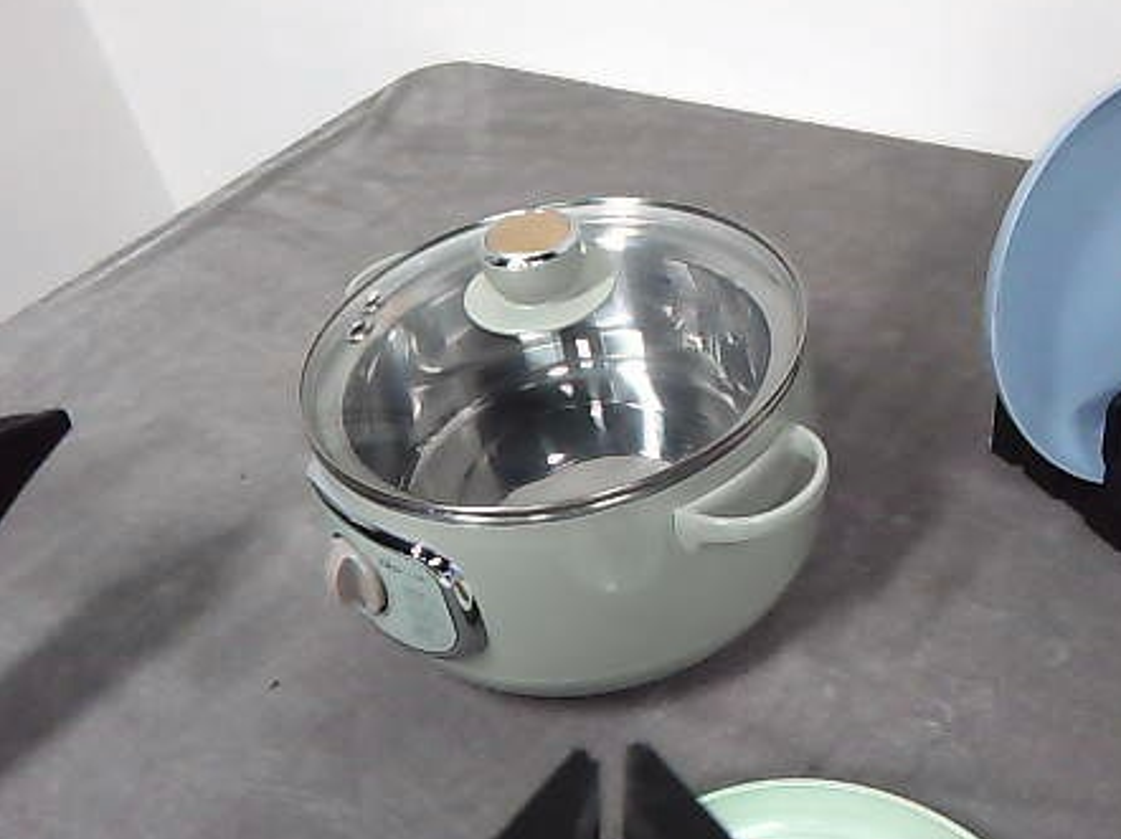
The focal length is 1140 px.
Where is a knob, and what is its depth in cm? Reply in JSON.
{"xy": [351, 576], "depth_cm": 50.8}
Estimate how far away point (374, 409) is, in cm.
57.0
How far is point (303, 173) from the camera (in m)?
1.02
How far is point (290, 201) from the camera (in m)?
0.98
